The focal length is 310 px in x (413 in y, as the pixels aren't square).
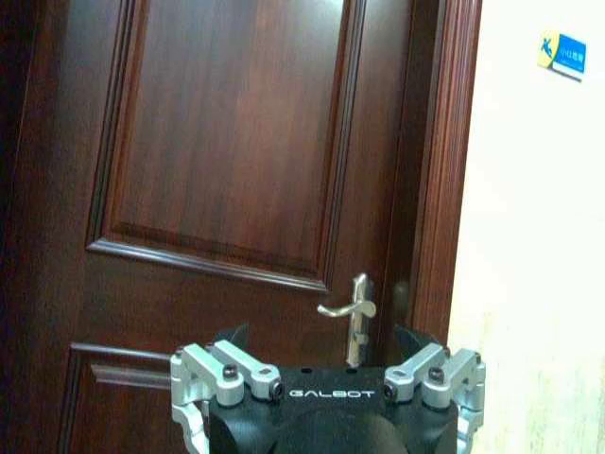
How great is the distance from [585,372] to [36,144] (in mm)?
1080

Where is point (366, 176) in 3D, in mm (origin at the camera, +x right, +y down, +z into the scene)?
(127, -83, 638)

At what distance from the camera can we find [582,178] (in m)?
0.634

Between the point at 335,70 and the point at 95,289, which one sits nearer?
the point at 95,289

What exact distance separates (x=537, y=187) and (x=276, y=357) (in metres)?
0.577

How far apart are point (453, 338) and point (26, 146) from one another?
78.2cm

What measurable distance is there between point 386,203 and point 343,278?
0.487 feet

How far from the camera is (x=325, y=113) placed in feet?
2.037

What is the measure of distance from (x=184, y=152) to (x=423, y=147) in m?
0.446

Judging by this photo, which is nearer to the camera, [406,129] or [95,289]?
[95,289]

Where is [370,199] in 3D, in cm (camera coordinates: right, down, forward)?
(13.5, -4.8, 64.0)

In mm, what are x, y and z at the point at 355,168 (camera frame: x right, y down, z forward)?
(104, -95, 634)

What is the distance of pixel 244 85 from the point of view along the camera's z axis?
588 millimetres

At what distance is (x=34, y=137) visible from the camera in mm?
513

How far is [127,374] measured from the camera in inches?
21.34

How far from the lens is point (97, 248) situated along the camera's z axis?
0.532m

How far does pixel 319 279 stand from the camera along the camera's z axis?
2.027ft

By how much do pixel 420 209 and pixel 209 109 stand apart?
41.5 centimetres

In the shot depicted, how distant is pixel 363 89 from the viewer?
637mm

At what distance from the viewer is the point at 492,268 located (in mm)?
588
